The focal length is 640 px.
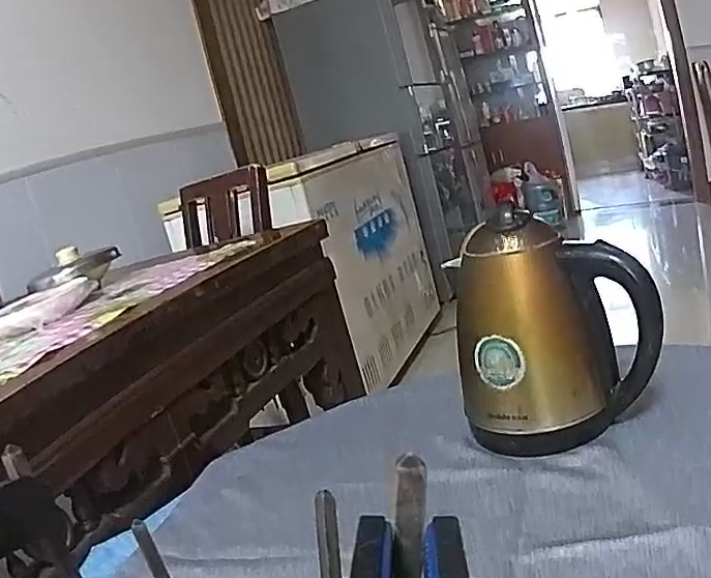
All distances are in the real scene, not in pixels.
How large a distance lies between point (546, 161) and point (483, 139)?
19.38 inches

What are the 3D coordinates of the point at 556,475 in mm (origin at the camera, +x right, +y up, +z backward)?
(179, -165, -531)

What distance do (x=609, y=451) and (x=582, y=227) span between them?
12.208 feet

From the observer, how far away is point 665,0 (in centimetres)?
381.2

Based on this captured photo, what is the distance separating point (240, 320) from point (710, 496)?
0.647m

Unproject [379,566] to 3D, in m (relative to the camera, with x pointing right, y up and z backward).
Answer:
(0.004, -0.046, -0.099)

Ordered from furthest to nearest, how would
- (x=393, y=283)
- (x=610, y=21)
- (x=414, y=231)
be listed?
1. (x=610, y=21)
2. (x=414, y=231)
3. (x=393, y=283)

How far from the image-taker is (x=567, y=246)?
0.560 meters

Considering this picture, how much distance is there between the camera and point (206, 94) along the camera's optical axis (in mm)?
2587

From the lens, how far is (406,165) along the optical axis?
2.964 metres

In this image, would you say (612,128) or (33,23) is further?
(612,128)

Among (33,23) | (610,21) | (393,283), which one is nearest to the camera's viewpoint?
(33,23)

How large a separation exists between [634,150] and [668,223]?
1.176 metres

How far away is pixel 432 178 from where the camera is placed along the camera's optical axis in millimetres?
3027

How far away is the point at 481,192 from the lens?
394.5cm

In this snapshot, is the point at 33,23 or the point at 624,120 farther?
the point at 624,120

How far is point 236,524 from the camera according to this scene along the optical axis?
1.940 feet

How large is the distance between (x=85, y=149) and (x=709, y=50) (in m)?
4.026

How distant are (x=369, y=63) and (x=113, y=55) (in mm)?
1298

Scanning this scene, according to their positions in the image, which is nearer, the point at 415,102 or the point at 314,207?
the point at 314,207

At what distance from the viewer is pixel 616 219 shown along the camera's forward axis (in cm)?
399.5

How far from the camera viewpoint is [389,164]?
2625 millimetres

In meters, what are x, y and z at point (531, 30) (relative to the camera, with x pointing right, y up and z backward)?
(1.246, 1.928, -4.288)
